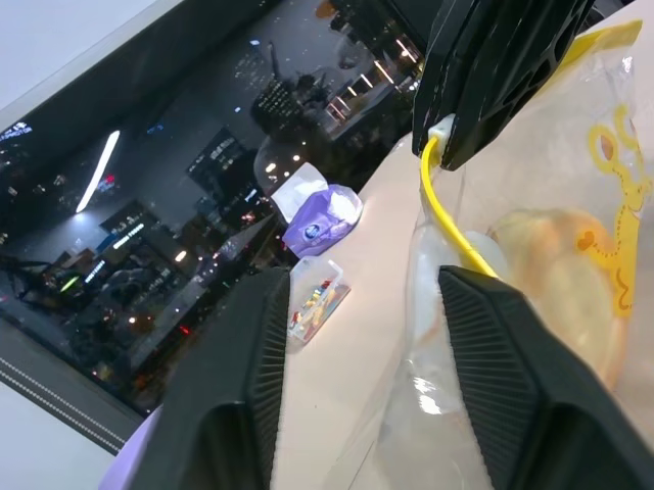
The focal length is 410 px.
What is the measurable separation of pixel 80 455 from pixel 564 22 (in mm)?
790

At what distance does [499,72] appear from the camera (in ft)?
0.370

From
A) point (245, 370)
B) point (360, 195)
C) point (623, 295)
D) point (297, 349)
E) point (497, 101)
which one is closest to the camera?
point (245, 370)

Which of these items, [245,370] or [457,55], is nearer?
[245,370]

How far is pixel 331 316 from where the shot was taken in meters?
0.472

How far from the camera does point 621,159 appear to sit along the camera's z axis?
0.178 metres

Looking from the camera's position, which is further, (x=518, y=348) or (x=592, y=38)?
(x=592, y=38)

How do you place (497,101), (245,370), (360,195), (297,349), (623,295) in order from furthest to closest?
(360,195), (297,349), (623,295), (497,101), (245,370)

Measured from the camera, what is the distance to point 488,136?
122mm

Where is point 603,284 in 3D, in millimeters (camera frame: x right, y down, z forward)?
(110, 14, 164)

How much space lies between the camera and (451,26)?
0.390 feet

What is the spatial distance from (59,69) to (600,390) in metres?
1.018

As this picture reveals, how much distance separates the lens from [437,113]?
12.4 centimetres

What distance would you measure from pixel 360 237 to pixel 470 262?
0.506 m

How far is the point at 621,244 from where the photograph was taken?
0.170m

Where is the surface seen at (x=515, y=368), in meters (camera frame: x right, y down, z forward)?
(0.029, 0.019, 0.064)

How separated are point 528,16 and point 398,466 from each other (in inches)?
9.26

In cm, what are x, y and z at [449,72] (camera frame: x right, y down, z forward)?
(3.5, -5.1, 11.8)

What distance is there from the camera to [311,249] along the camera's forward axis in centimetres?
69.5

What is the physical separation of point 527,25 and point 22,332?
2.382 ft

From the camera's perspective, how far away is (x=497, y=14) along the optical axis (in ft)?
0.364

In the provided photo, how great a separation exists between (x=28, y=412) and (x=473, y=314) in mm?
707

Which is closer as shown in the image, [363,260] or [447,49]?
[447,49]
